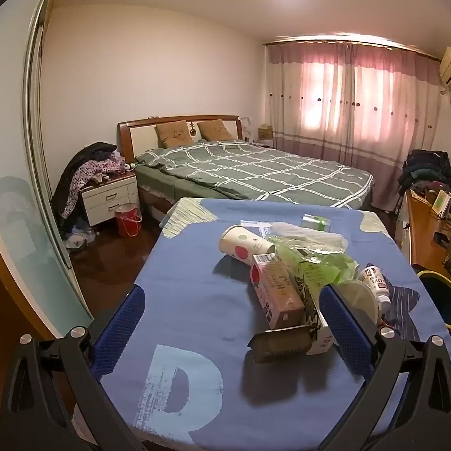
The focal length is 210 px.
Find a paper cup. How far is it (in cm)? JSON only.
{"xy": [245, 245], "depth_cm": 37.0}
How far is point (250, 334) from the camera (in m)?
0.271
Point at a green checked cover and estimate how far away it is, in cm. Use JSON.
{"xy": [252, 170], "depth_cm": 175.0}
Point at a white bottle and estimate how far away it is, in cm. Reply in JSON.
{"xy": [376, 281], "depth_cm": 28.7}
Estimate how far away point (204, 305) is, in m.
0.314
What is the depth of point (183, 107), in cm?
240.0
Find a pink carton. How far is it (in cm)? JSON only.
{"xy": [276, 291], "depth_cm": 27.6}
